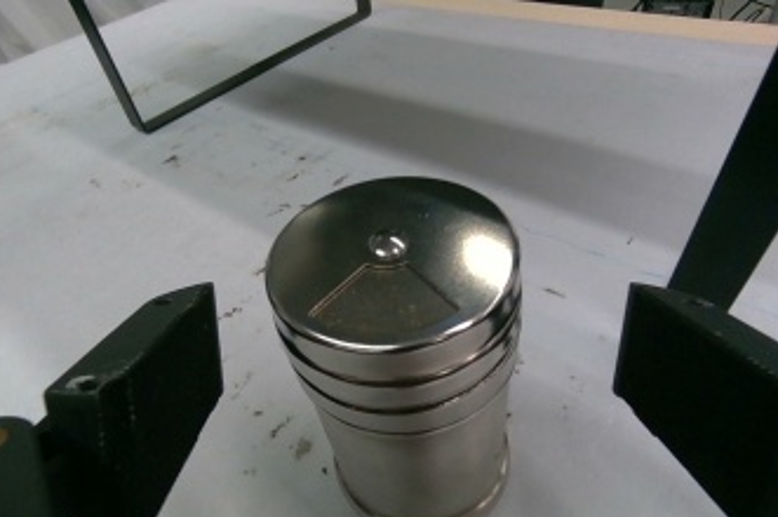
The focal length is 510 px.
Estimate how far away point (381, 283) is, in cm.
7.5
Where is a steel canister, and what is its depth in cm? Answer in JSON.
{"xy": [393, 276], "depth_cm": 7.5}
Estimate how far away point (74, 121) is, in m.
0.337
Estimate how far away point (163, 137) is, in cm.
30.0
